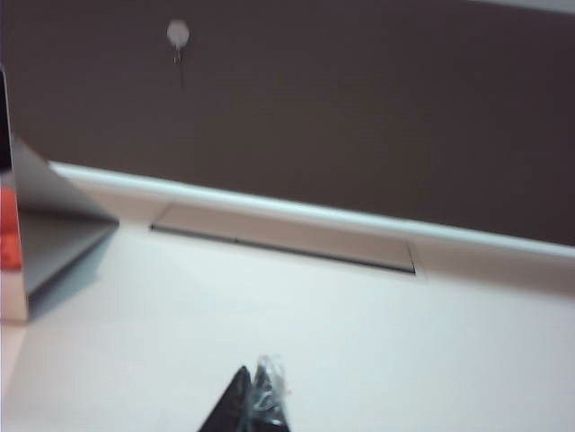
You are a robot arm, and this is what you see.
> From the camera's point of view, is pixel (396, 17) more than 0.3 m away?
Yes
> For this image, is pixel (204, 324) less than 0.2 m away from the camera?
No
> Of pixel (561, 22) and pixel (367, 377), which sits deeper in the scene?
Pixel (561, 22)
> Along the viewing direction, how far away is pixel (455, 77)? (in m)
0.548 m
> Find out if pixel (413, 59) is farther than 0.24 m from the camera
Yes
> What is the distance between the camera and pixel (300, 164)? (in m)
0.629 m
